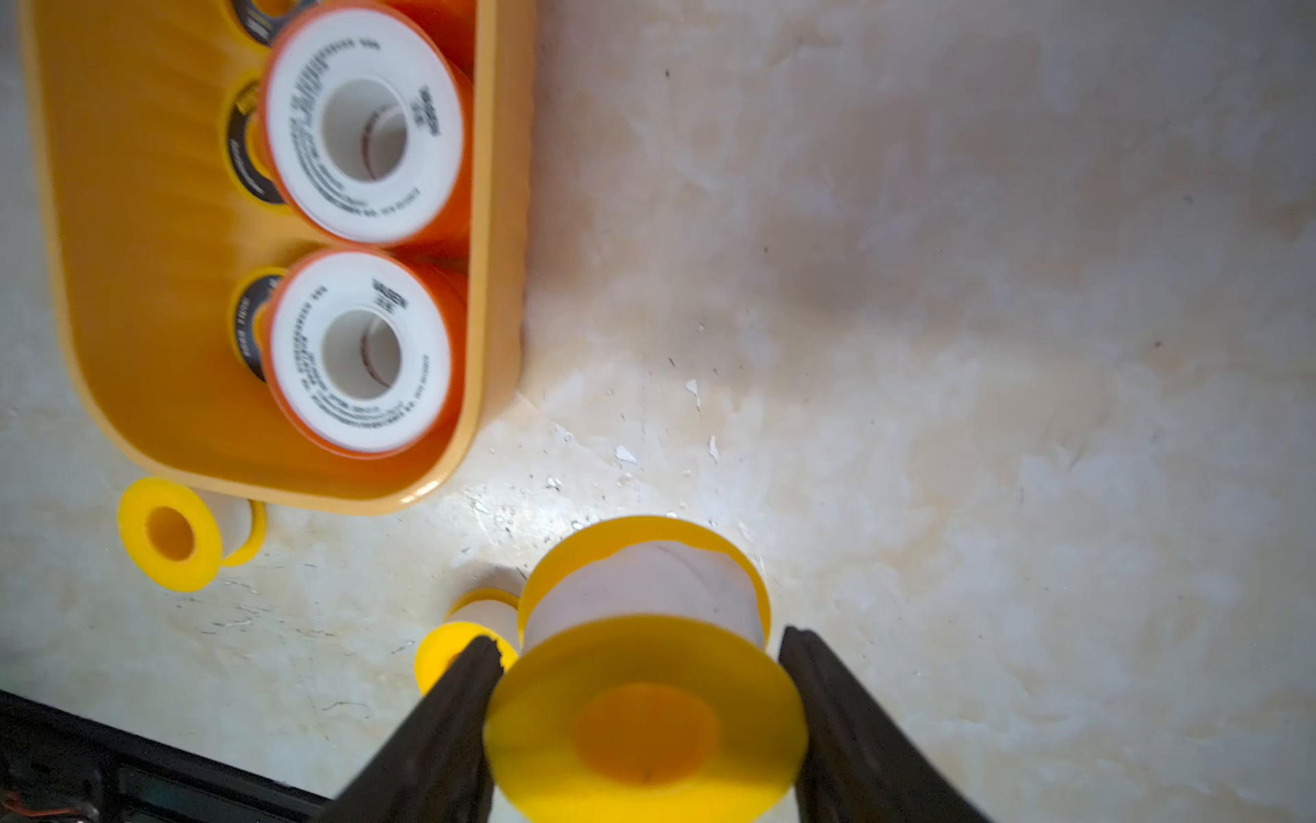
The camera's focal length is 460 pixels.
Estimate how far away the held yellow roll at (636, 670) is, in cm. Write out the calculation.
True span ≈ 4.6 cm
Opposite edges: (511, 670), (783, 670)
Span in the image = 783 - 511 = 272 px
Depth = focal length × true span / span in the image = 460 × 4.6 / 272 = 7.8 cm
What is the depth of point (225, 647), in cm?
26.7
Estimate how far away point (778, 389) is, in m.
0.202
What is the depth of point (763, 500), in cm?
21.1
